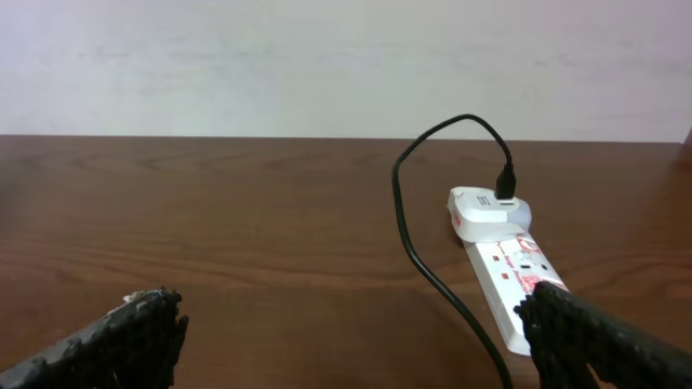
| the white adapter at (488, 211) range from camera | 13.0 inches |
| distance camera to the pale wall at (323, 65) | 22.0 inches |
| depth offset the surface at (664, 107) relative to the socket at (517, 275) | 10.6 inches |
